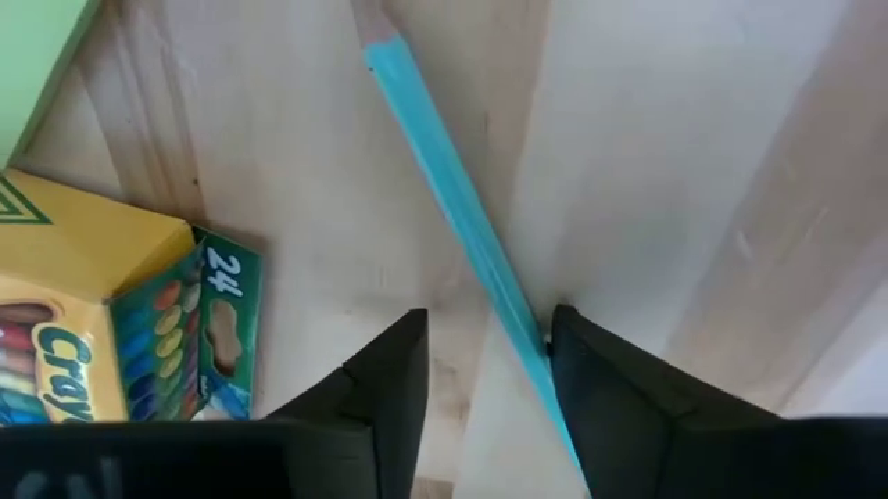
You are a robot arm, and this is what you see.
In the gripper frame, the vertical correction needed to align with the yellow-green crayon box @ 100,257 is 1 in up.
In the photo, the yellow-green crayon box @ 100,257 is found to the left of the gripper.
